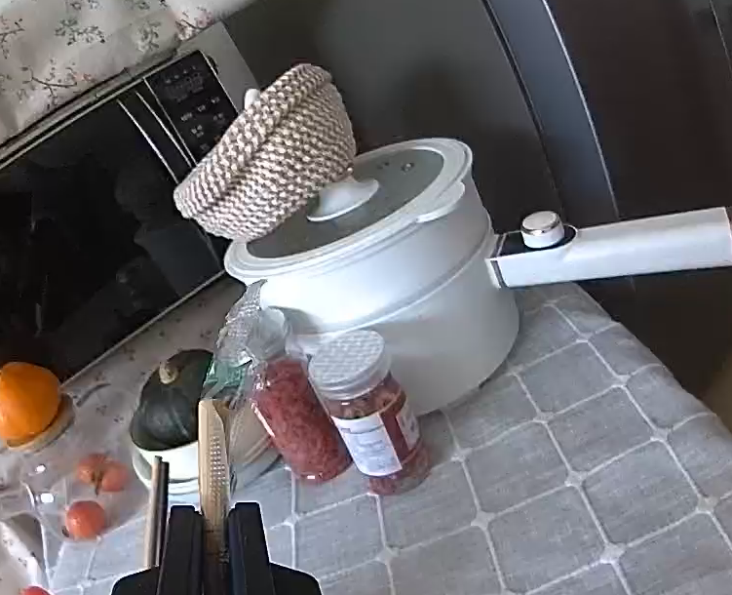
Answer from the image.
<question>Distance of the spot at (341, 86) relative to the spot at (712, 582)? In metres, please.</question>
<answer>approx 0.704 m</answer>
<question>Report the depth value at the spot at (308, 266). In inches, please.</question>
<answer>17.0 in or so.</answer>
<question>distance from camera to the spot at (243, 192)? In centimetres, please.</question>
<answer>It's 46.5 cm away.</answer>
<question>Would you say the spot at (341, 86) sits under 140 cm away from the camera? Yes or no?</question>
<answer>yes</answer>
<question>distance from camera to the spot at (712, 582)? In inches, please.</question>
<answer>Roughly 11.0 in from the viewpoint.</answer>
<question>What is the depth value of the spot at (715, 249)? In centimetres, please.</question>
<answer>Roughly 38.7 cm from the viewpoint.</answer>
